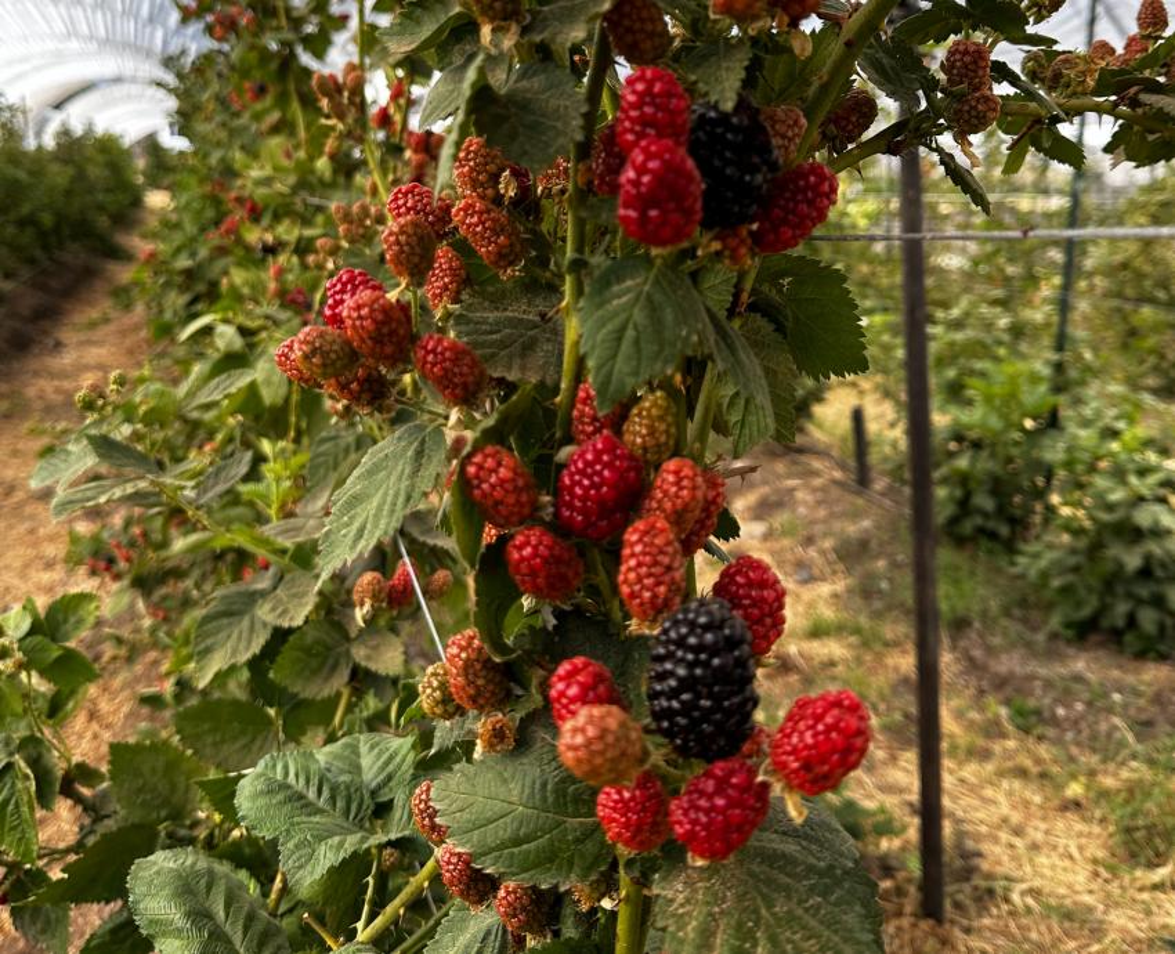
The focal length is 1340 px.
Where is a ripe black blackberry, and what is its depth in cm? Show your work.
Position in the image: (702, 680)
Edge pixels: (701, 600), (707, 761)
Size in the image = sqrt((707 - 701)^2 + (761 - 600)^2) = 161 px
Physical size ≈ 3.1 cm
Depth = focal length * physical size / size in the image = 1340 * 3.1 / 161 = 25.8 cm
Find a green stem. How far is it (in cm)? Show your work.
Position in the image: (578, 231)
Edge pixels: (561, 438), (599, 28)
Size in the image = sqrt((599 - 561)^2 + (438 - 28)^2) = 412 px
Physical size ≈ 9.0 cm
Depth = focal length * physical size / size in the image = 1340 * 9.0 / 412 = 29.3 cm
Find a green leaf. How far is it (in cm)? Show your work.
Position in the image: (773, 895)
Edge pixels: (654, 911), (875, 886)
Size in the image = sqrt((875 - 654)^2 + (911 - 886)^2) = 222 px
Physical size ≈ 4.5 cm
Depth = focal length * physical size / size in the image = 1340 * 4.5 / 222 = 27.2 cm
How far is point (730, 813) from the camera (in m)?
0.26
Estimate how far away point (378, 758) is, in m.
0.43
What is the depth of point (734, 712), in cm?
26.1
